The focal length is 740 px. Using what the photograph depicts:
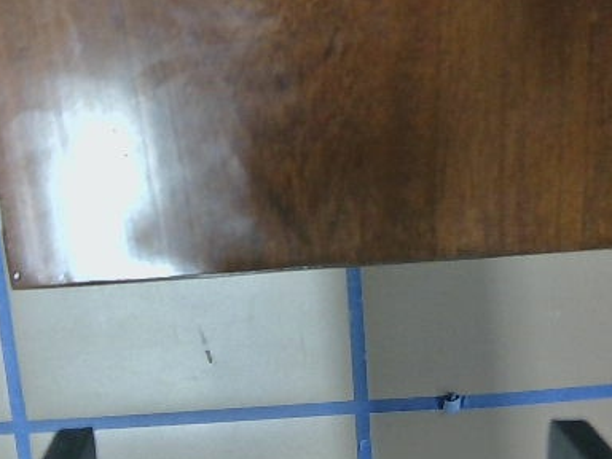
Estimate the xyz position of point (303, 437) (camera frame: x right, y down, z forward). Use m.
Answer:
(-0.002, 0.146, 0.533)

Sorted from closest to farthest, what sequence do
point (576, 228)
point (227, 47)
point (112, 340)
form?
point (227, 47) → point (576, 228) → point (112, 340)

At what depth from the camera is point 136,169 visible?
26.7 cm

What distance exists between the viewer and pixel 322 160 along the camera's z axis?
269 millimetres

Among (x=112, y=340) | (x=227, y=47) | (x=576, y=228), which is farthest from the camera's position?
(x=112, y=340)

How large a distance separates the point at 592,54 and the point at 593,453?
0.17 metres

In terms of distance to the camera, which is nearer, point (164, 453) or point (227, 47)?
point (227, 47)

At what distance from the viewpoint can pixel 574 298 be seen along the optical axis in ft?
1.69

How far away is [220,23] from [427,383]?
344mm

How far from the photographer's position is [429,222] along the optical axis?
10.85 inches

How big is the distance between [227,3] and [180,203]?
0.07 m

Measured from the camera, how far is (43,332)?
506mm

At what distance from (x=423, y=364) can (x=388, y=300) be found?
2.06 inches

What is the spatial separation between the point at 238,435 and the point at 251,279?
0.12 meters

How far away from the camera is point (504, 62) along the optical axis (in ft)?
0.86

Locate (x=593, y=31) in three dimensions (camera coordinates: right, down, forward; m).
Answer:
(0.100, -0.070, 0.261)

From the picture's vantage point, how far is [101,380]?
1.696 ft

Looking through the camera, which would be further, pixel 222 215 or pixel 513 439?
pixel 513 439

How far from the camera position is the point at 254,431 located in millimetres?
531

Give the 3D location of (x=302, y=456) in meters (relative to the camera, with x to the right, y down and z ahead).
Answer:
(-0.003, 0.160, 0.537)

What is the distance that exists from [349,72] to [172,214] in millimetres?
83

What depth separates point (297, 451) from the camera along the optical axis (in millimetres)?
536
